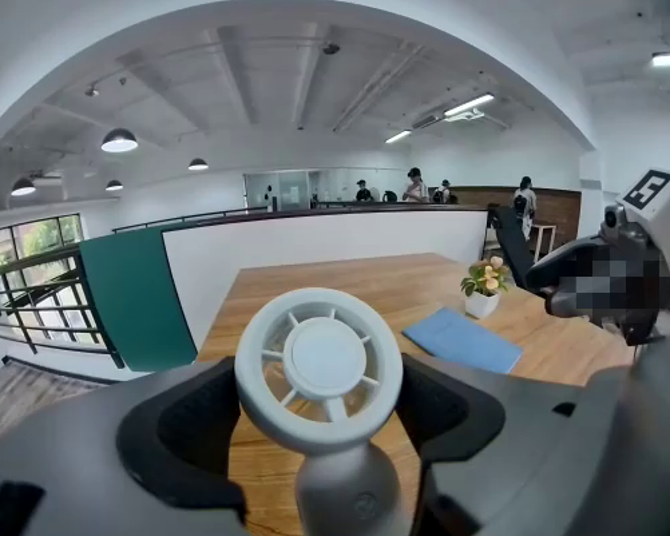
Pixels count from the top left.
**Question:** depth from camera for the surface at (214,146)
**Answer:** 4.63 m.

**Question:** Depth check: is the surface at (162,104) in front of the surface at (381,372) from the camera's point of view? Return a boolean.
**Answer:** False

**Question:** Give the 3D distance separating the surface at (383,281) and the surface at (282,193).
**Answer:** 5.79 m.

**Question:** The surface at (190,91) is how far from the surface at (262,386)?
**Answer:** 5.28 m.

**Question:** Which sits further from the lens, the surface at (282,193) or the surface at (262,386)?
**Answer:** The surface at (282,193).

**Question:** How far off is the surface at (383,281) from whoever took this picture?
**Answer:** 0.72 m.

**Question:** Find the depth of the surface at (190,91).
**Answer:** 2.62 m.

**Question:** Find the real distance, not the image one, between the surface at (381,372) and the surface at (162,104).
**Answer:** 5.60 m.

